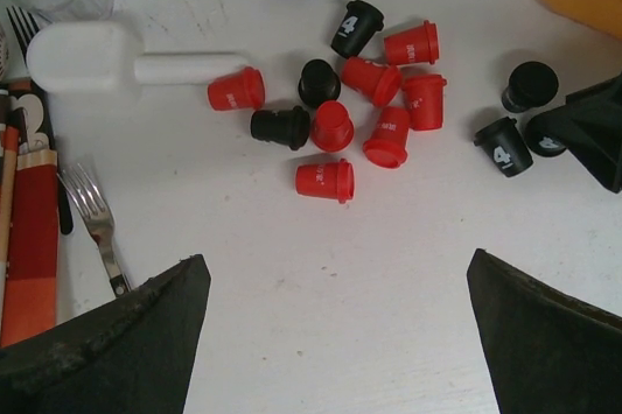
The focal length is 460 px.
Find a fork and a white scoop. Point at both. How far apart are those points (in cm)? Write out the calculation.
Fork: pixel (79, 183), depth ≈ 39.3 cm
White scoop: pixel (85, 58), depth ≈ 37.1 cm
Offset across the image ≈ 10.3 cm
Depth offset = 39.3 − 37.1 = 2.2 cm
Distance = √(offset across the image² + depth offset²) = √(10.3² + 2.2²) = 10.5 cm
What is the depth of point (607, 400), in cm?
7.4
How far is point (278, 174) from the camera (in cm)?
39.0
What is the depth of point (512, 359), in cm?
10.5
